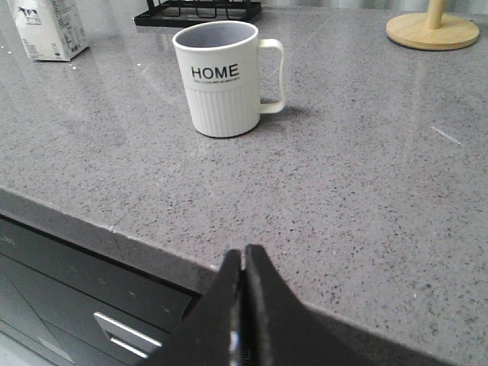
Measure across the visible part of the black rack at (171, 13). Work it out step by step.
True size: about 24.5 cm
Opposite edges: (140, 13), (257, 13)
Apparent size = 257 - 140 = 117 px
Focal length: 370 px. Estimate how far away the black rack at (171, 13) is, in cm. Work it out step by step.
Depth = focal length * true size / apparent size = 370 * 24.5 / 117 = 77.5 cm
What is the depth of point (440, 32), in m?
0.52
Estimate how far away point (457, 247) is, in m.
0.24
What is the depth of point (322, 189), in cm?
30.4
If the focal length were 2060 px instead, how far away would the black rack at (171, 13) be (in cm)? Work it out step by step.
Depth = focal length * true size / apparent size = 2060 * 24.5 / 117 = 431.4 cm
